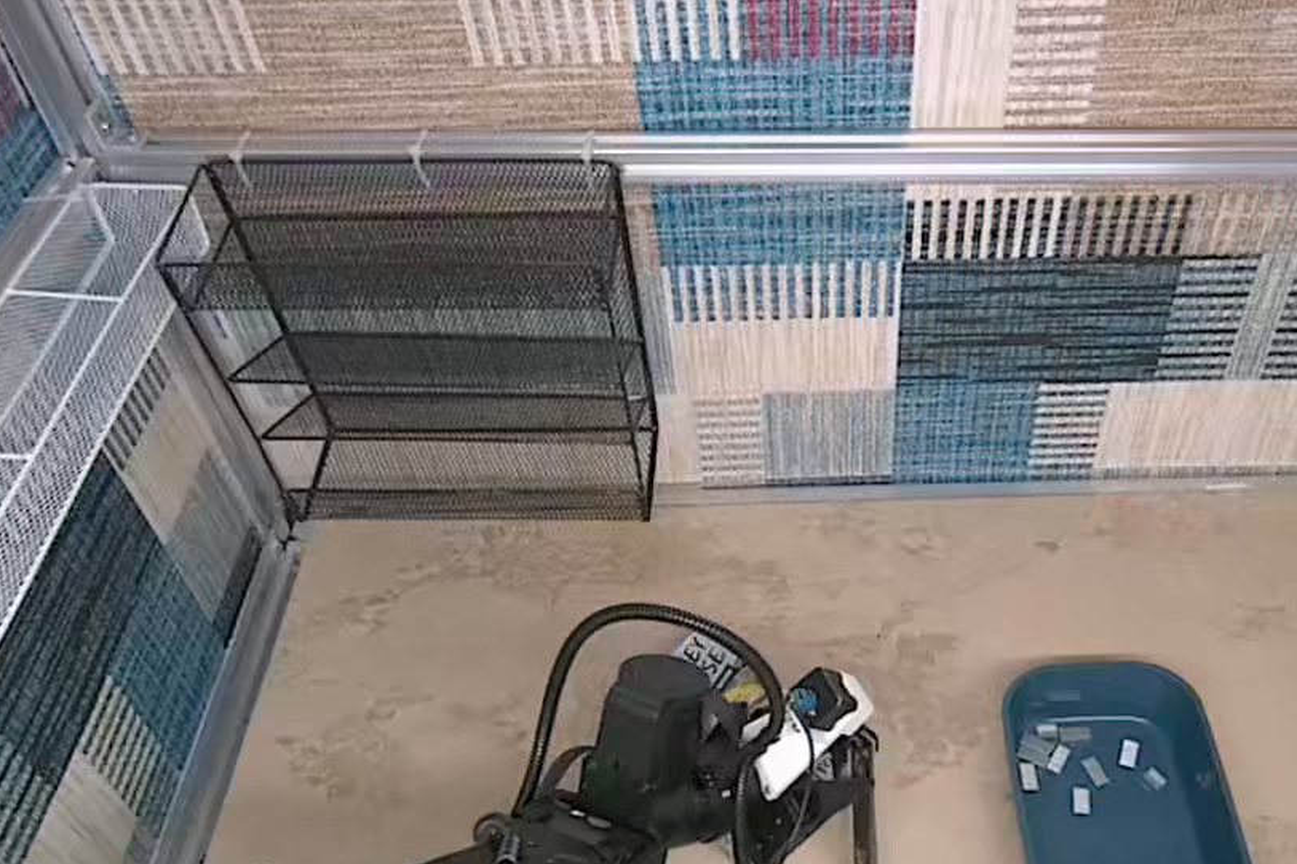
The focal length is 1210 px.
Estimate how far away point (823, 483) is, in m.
1.271
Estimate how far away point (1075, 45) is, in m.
0.921
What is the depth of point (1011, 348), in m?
1.152
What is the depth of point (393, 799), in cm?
102.2
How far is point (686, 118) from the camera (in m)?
0.964
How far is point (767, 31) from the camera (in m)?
0.905
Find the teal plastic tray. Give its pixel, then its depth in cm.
(1134, 821), 97.9 cm
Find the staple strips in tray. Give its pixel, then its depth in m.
(1048, 745), 1.030 m
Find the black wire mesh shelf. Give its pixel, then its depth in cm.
(406, 339), 112.6 cm
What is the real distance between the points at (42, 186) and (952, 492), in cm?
83.6
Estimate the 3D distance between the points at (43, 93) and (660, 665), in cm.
64.7
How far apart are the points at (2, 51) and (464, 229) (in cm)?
33.8
